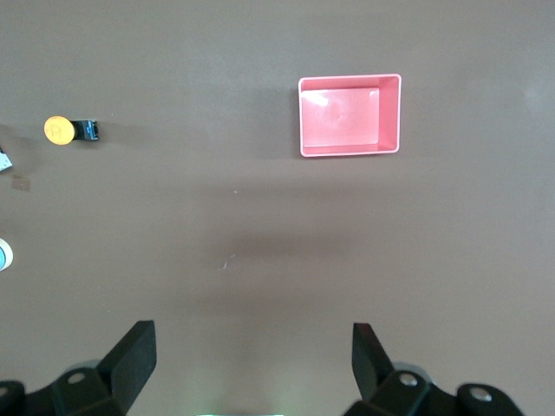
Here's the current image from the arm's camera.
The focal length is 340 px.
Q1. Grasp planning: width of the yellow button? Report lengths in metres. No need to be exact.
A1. 0.04 meters.

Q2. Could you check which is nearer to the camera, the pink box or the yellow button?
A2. The yellow button.

